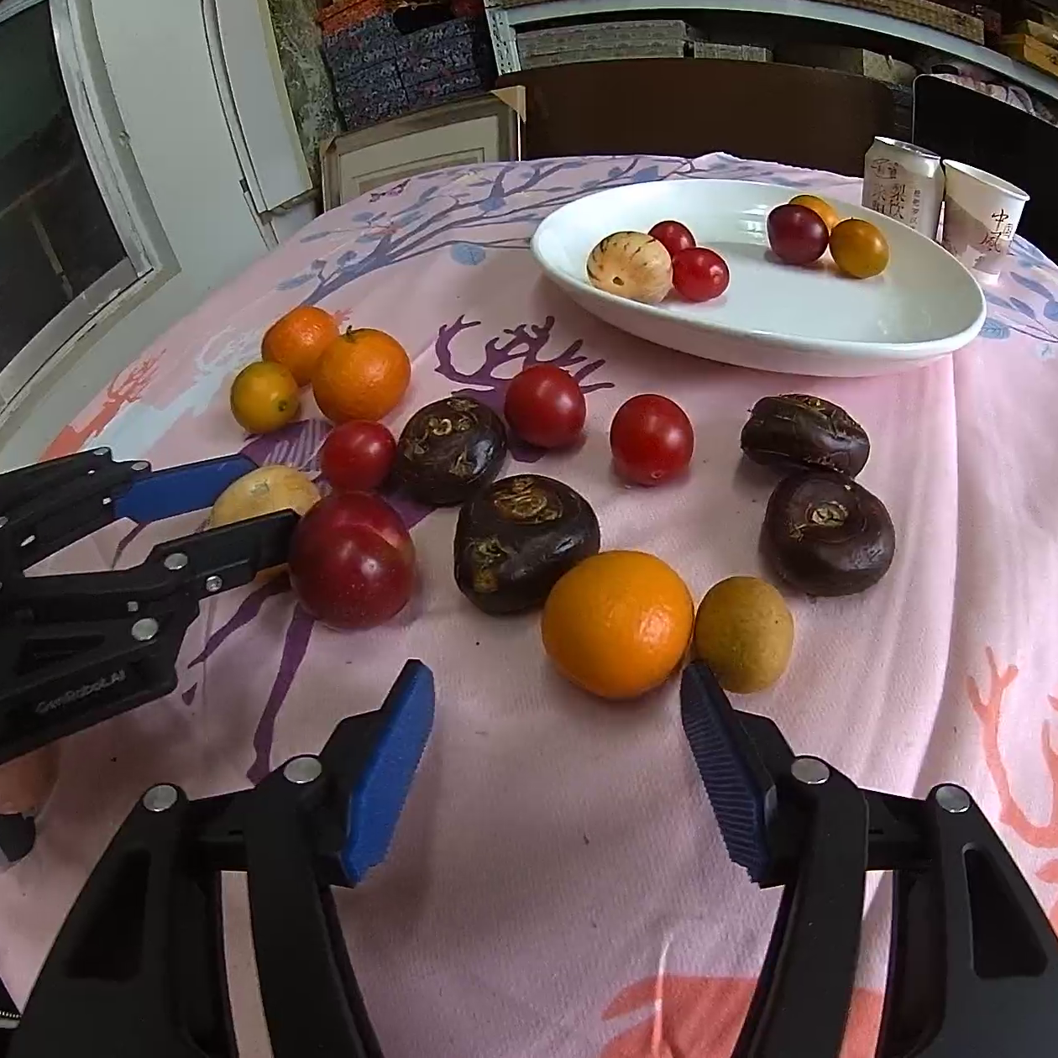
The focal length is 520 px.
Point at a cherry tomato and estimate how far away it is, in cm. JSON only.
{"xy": [651, 430], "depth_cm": 15.7}
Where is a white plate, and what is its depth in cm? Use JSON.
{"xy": [809, 321], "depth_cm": 21.7}
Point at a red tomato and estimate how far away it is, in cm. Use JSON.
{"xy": [698, 271], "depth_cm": 21.7}
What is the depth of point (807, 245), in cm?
23.7
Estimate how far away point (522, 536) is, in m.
0.14
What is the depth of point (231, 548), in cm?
12.8
